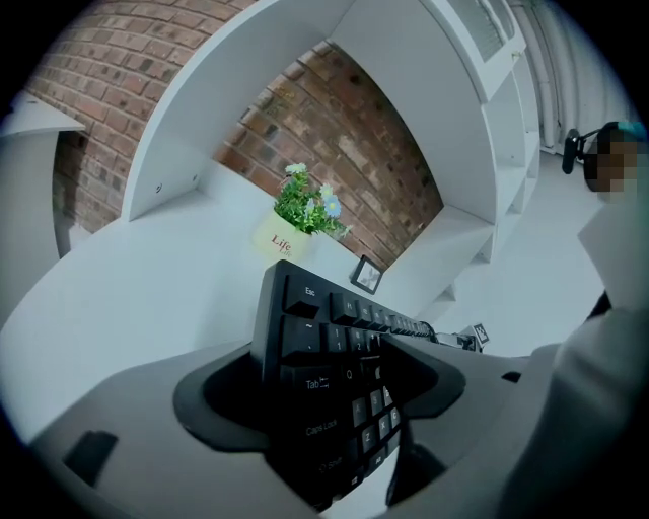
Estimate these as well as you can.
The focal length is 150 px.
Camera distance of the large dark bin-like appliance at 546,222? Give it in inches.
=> I'd need a view that shows the large dark bin-like appliance, and this one doesn't.
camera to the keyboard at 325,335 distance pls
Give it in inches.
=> Estimated at 3.8 inches.
